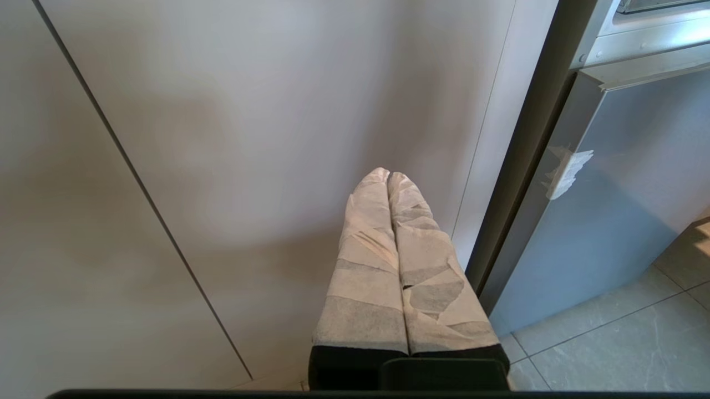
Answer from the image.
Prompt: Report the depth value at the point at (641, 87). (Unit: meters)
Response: Approx. 0.464 m

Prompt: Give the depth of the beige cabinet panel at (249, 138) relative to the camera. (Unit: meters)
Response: Approx. 0.387 m

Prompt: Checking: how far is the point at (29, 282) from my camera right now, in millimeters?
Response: Approx. 402 mm

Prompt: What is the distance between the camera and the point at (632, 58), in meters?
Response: Approx. 0.513 m

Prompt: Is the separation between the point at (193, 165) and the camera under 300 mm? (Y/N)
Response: N

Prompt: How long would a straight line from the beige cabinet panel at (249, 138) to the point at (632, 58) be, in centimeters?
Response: Approx. 54.5 cm

